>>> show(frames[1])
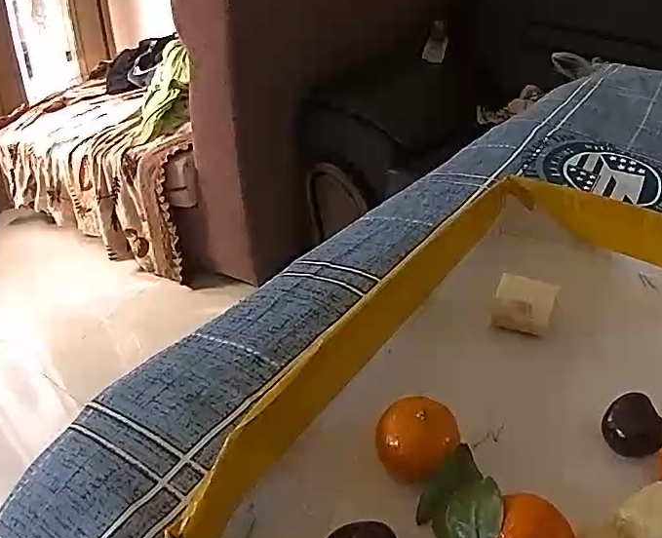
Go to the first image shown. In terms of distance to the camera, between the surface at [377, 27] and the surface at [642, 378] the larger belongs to the surface at [377, 27].
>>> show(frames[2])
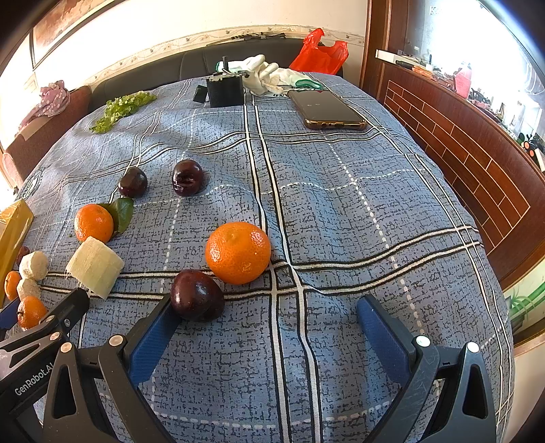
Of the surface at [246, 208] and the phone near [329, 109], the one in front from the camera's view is the surface at [246, 208].
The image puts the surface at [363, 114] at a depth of 0.23 m.
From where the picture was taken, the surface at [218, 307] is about 0.10 m away.
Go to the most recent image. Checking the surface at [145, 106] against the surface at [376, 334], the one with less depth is the surface at [376, 334].
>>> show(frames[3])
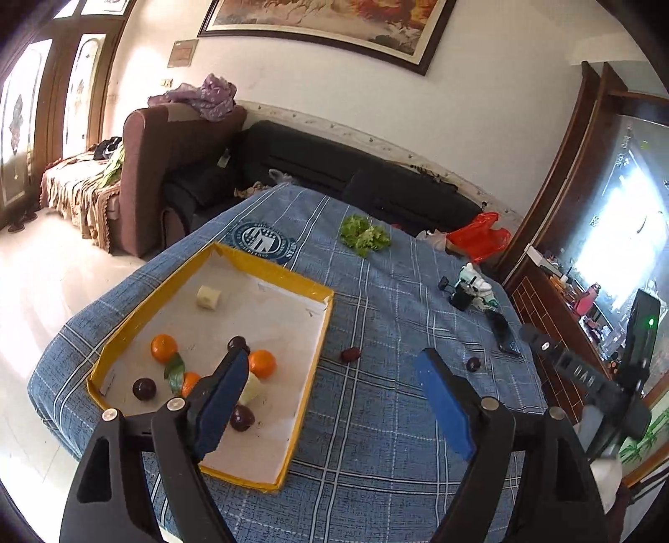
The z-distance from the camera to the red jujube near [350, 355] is 0.36 m.
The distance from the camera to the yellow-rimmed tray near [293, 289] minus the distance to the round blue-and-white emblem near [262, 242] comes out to -0.09 m.
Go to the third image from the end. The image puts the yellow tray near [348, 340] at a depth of 0.27 m.
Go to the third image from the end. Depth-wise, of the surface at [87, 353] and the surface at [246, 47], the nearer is the surface at [246, 47].
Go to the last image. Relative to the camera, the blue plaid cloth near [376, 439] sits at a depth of 0.28 m.
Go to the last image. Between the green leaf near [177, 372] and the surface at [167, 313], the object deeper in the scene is the surface at [167, 313].
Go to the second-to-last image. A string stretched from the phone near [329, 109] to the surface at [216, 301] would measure 0.26 m.
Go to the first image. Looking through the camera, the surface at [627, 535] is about 0.18 m away.
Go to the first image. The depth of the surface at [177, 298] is 1.71 m.
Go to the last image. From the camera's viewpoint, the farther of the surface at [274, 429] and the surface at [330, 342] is the surface at [330, 342].
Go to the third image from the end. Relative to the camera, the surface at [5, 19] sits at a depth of 2.46 m.
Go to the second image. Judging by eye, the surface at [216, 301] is 0.10 m from the camera.
